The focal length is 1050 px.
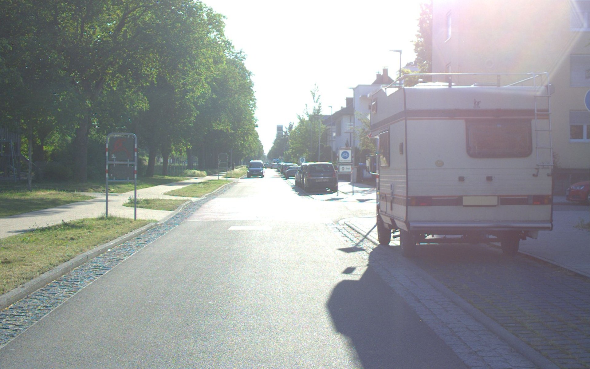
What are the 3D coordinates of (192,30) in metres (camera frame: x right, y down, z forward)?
(-4.62, -6.87, 48.53)

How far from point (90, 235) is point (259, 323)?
11.5 metres

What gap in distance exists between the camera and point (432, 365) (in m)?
8.20

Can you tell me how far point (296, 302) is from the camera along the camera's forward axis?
11461 millimetres

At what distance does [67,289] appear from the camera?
12739mm

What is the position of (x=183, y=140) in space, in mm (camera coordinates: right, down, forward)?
(-8273, -2990, 79909)

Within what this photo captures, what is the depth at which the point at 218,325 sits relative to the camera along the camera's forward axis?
9.84m

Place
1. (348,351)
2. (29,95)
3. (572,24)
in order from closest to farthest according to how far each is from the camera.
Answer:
1. (348,351)
2. (29,95)
3. (572,24)

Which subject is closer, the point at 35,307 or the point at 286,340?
the point at 286,340

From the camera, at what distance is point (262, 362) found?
8.13 m

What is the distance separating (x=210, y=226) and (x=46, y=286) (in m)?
12.5

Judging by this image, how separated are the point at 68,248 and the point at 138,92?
121 feet

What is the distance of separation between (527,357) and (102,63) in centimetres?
4054

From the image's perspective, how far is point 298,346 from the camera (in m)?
8.84

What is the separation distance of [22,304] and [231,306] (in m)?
2.34

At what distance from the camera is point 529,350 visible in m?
8.94

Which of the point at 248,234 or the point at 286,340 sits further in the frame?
the point at 248,234

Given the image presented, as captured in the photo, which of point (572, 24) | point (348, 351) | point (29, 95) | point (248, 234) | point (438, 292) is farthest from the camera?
point (572, 24)

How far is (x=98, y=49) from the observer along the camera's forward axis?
146 ft

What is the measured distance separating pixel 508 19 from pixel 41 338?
4570 cm

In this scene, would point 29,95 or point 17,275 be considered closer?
point 17,275

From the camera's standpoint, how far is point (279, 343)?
893cm

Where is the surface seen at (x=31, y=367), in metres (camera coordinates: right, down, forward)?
(-1.99, 1.41, 8.00)
